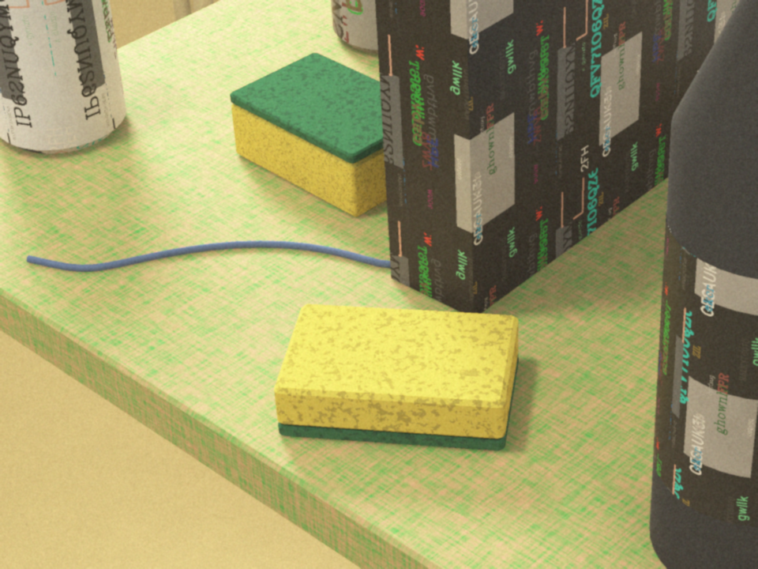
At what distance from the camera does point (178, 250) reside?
0.86m

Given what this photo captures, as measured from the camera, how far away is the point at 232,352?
2.608ft

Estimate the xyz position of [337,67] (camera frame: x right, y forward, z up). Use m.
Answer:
(-0.023, 0.934, 0.118)

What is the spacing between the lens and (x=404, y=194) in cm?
79.8

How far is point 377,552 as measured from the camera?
0.70 m

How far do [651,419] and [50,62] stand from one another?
382 mm

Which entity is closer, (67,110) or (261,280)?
(261,280)

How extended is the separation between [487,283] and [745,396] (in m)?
0.23

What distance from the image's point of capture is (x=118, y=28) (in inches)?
112.25

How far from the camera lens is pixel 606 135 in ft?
2.74

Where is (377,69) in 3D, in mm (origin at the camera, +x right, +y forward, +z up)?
(-1, 1011, 127)

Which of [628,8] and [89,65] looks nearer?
[628,8]

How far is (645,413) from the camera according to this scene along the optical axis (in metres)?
0.74

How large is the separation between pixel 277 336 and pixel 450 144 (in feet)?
0.41

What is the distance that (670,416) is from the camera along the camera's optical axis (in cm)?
62.8

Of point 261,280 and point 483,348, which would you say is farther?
point 261,280

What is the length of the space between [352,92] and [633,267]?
0.18 metres
